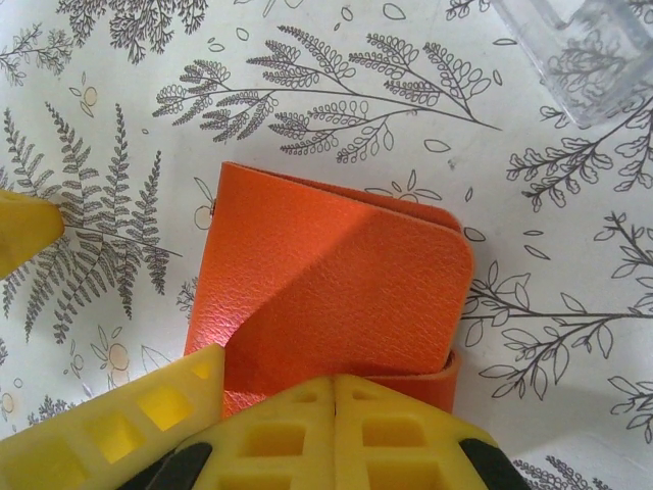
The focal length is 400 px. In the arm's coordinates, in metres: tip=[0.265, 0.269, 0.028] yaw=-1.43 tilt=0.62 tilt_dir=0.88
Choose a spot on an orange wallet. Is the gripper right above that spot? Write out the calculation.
Orange wallet: pixel (328, 280)
Where the gripper would land: (361, 375)
Error right in the picture ≈ -0.001 m
Error up in the picture ≈ 0.027 m
Picture right, in the arm's axes = (cos(yaw), sin(yaw)) = (cos(-1.43), sin(-1.43)) = (0.140, -0.990)
Picture up, in the arm's axes = (-sin(yaw), cos(yaw)) = (0.990, 0.140)
Move = error right · picture right + error up · picture up = -0.001 · (0.140, -0.990) + 0.027 · (0.990, 0.140) = (0.027, 0.005) m
Goal = tip + move = (0.265, 0.269) + (0.027, 0.005) = (0.292, 0.274) m
Distance to move = √(0.027² + 0.005²) = 0.027 m
Lined up (within 0.02 m)? 0.027 ≥ 0.02, so no
